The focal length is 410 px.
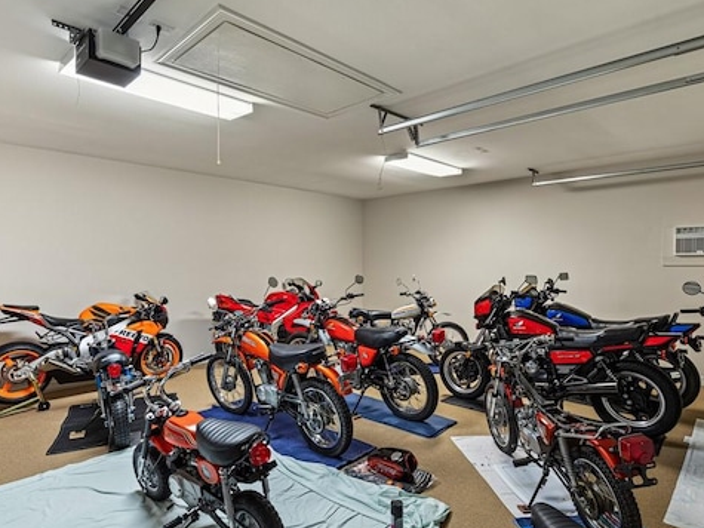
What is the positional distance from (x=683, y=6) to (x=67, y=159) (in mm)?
5434

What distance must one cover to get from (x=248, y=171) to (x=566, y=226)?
4.45 m

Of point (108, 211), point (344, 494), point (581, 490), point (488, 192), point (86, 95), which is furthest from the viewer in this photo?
point (488, 192)

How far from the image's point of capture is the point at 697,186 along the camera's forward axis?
4.89m

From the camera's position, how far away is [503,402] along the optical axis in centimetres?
277

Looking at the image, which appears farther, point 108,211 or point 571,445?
point 108,211

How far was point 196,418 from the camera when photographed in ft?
6.68

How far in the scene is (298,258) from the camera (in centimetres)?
705

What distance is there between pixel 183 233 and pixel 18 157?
193cm

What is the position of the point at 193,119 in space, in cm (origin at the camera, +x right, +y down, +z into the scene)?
(-135, -122, 345)

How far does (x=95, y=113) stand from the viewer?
10.9ft

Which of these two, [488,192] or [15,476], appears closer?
[15,476]

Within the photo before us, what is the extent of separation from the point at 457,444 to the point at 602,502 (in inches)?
50.5

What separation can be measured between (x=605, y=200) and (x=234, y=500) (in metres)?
5.62

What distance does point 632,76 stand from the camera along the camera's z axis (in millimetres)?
2714

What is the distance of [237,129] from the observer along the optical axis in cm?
376

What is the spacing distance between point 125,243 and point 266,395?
3151mm

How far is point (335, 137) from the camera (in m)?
3.97

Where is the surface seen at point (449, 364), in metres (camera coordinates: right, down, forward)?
(1.05, 1.09, 4.47)

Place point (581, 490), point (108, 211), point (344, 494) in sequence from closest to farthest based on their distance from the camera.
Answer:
point (581, 490)
point (344, 494)
point (108, 211)

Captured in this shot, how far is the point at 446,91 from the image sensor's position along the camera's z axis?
2909 mm

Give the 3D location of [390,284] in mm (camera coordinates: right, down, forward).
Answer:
(710, 379, 7761)

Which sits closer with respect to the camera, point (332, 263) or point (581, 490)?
point (581, 490)
